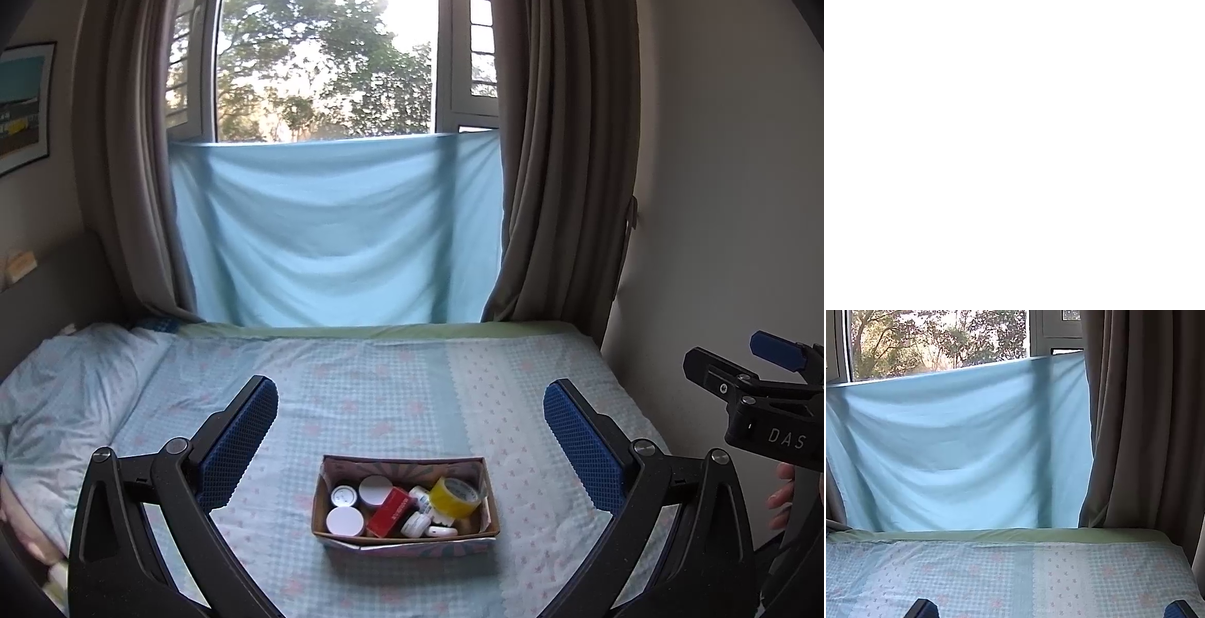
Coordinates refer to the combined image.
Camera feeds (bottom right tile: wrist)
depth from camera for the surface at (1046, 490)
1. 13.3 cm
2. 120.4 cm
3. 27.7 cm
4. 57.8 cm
2
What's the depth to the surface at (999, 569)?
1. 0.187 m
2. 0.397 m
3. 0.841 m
3
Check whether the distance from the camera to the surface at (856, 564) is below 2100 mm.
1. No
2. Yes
2
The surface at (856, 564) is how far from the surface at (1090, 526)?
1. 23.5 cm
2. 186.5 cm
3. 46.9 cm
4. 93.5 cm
4
